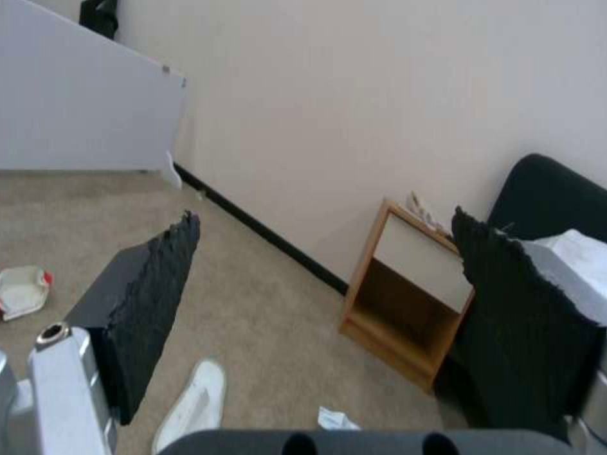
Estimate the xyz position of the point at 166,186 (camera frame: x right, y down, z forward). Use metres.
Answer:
(-0.681, -0.153, 1.560)

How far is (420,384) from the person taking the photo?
1.237m

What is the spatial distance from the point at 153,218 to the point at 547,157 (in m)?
1.620

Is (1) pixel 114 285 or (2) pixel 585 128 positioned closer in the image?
(1) pixel 114 285

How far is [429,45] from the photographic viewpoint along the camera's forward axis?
1389 mm

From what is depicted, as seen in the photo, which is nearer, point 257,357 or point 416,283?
point 257,357

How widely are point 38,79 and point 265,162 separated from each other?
91.8cm

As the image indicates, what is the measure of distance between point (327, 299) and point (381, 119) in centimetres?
68.2

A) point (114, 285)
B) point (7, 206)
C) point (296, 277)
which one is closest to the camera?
point (114, 285)

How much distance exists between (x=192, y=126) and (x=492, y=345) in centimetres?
158.5

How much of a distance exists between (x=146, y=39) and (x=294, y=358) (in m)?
1.584

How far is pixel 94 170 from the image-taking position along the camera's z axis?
4.234ft

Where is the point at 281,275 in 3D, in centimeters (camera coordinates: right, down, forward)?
(-10.0, 16.1, 141.7)

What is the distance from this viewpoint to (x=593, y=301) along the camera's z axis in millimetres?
78

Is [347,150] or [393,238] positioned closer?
[393,238]

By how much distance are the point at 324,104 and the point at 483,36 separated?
715 mm

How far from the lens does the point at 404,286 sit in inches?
57.68

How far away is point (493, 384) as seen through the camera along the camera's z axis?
1.005m

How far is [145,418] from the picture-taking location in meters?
0.613

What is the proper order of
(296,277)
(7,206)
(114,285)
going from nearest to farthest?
1. (114,285)
2. (7,206)
3. (296,277)

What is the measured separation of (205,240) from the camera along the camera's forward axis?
4.363ft

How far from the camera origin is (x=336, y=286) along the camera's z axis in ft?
5.223

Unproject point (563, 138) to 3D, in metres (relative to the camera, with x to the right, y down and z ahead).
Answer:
(1.087, -0.279, 1.307)
